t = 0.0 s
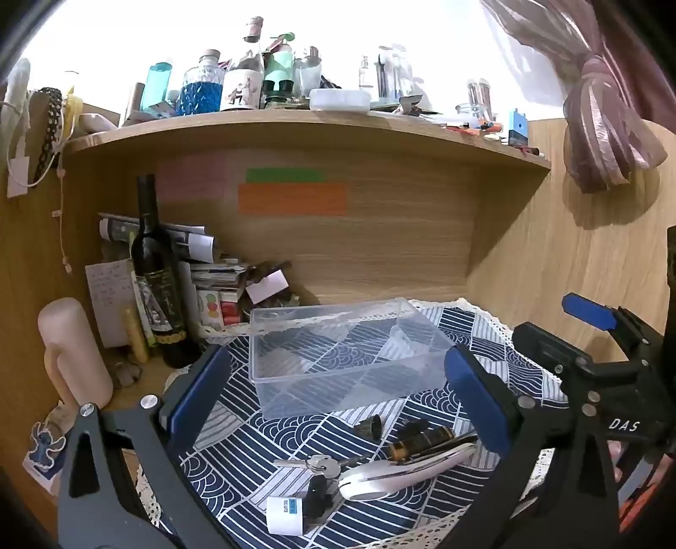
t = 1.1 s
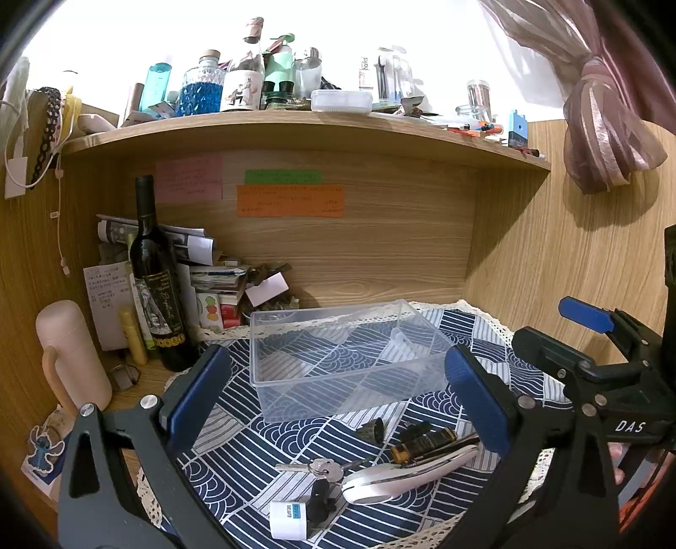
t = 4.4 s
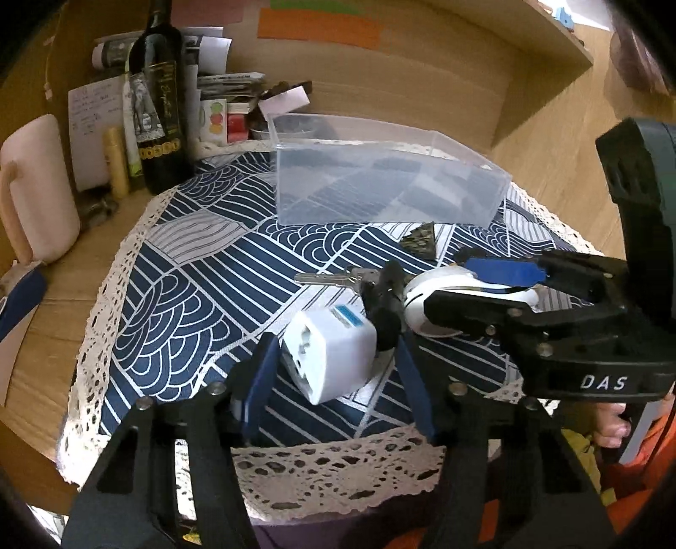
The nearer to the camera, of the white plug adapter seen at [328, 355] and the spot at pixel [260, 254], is the white plug adapter seen at [328, 355].
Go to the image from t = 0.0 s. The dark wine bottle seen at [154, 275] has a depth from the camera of 28 centimetres.
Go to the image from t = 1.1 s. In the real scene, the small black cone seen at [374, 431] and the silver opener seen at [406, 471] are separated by 6 centimetres, point to point.
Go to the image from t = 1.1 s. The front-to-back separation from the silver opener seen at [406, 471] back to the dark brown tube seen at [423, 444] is 5 centimetres.
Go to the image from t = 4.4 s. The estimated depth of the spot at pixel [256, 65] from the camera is 31 centimetres.
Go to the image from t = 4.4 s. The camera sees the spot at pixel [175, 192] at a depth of 24 centimetres.
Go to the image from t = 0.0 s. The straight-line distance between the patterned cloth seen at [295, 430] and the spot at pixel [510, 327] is 45 centimetres.
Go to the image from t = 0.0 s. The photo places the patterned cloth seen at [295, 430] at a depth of 25 centimetres.
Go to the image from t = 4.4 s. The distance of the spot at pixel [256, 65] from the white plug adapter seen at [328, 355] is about 45 centimetres.
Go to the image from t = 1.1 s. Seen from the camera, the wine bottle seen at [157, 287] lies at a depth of 28 centimetres.
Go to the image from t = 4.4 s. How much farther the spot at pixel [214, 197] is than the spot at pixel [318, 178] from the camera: 5 centimetres.
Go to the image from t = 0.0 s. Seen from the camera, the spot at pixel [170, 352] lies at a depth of 32 centimetres.
